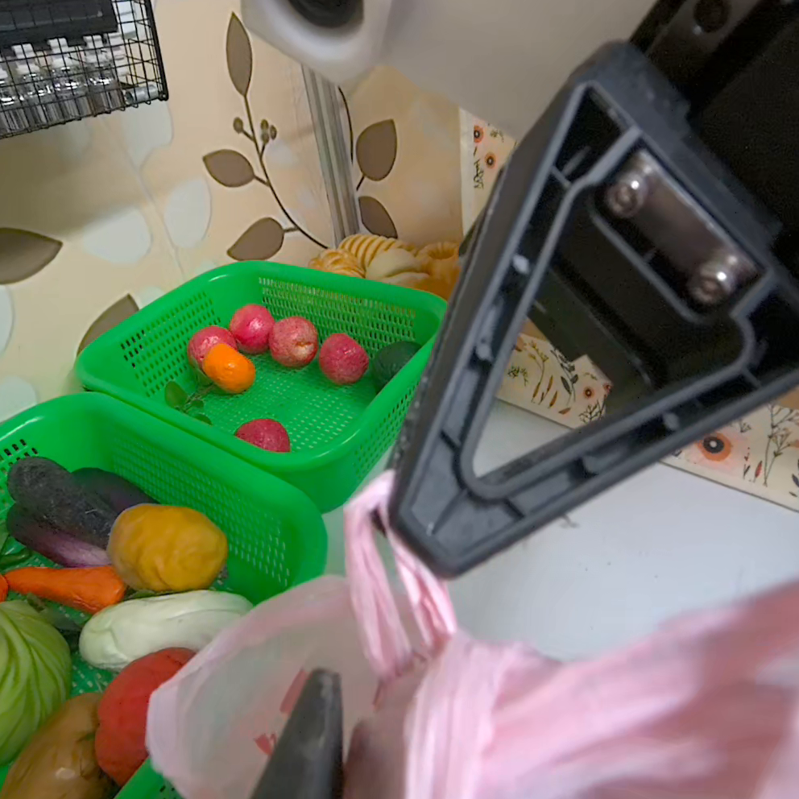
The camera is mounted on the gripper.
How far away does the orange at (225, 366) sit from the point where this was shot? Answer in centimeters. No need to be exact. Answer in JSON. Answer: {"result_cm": 62}
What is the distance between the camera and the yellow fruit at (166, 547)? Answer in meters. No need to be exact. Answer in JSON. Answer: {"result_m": 0.40}
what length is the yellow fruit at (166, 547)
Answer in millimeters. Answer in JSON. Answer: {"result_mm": 84}
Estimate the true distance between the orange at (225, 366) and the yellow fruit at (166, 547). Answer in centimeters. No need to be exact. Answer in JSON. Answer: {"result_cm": 26}
